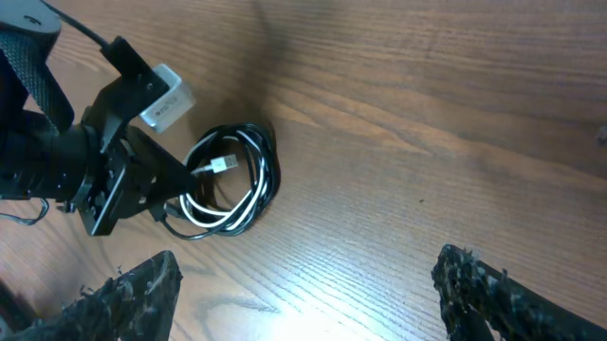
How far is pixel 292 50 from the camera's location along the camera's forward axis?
0.33 meters

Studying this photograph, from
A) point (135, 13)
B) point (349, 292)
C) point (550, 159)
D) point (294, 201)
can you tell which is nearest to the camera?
point (550, 159)

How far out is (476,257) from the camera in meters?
0.23

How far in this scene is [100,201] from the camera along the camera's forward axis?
0.23 m

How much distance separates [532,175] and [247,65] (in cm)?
29.6

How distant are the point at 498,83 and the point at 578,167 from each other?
81 millimetres

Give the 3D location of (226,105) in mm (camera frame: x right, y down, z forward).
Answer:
(-87, -74, 361)

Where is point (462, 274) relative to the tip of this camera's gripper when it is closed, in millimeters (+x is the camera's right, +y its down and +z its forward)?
(45, -6, -11)

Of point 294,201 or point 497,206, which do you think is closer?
point 497,206

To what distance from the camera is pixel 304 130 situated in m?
0.31

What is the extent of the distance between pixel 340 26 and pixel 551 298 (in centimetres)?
28.8

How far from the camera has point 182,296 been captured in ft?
1.12

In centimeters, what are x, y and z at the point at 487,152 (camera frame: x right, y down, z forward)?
(14.5, -1.3, 23.7)

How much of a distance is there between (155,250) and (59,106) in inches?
9.27

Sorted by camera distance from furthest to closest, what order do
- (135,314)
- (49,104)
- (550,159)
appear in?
(550,159), (49,104), (135,314)

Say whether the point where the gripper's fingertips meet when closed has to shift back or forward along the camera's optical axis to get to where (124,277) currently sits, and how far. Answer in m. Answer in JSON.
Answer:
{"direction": "back", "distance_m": 0.018}

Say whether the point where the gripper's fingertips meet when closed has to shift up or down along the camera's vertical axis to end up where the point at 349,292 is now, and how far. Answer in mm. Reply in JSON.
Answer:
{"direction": "down", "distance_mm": 71}

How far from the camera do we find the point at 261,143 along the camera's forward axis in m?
0.32

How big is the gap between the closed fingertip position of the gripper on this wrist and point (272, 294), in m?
0.22

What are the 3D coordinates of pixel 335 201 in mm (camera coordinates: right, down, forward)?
(32, 30, 284)

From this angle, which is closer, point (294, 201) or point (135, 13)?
point (294, 201)

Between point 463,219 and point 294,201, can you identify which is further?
point 294,201

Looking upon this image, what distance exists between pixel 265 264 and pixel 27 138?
210 mm

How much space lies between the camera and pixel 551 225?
213 mm

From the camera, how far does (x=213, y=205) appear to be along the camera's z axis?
0.34m

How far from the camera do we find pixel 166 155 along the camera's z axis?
28.2 cm

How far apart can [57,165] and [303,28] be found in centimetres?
25.7
